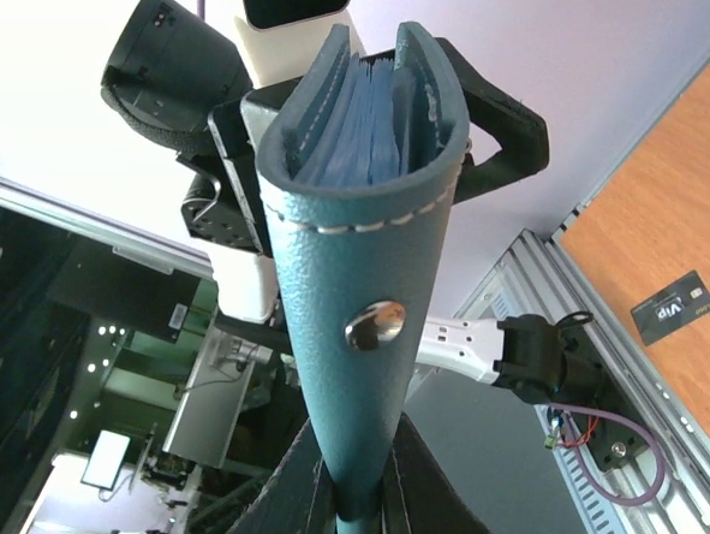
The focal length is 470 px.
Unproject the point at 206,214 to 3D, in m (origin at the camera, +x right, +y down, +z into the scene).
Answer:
(-0.096, -0.034, 0.304)

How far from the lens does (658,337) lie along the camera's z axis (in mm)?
520

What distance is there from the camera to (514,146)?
0.141 metres

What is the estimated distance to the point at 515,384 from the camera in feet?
1.669

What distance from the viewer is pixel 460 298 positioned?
89.4cm

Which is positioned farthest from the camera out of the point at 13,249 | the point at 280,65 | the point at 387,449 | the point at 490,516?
the point at 13,249

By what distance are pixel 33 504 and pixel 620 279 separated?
15.979 feet

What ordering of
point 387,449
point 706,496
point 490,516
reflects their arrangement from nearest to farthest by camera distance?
point 387,449
point 706,496
point 490,516

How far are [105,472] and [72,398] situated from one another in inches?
29.89

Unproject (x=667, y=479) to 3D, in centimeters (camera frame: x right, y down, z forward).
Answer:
(30.6, 20.8, 45.8)

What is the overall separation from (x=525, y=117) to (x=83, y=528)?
15.527 ft

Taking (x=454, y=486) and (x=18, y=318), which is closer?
(x=454, y=486)

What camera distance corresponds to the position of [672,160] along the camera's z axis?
0.587m

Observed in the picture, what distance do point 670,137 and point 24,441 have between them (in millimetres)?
4903

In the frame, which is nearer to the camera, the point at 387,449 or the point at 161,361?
the point at 387,449

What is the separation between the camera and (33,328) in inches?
153.83

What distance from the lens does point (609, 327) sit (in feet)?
1.942

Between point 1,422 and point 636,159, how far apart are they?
4833 millimetres

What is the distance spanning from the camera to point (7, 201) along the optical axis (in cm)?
69.0

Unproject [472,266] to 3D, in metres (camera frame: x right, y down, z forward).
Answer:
(0.212, -0.001, 0.852)

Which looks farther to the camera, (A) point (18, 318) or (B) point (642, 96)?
(A) point (18, 318)

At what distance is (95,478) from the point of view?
368.2 centimetres

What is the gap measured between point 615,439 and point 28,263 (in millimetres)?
4458
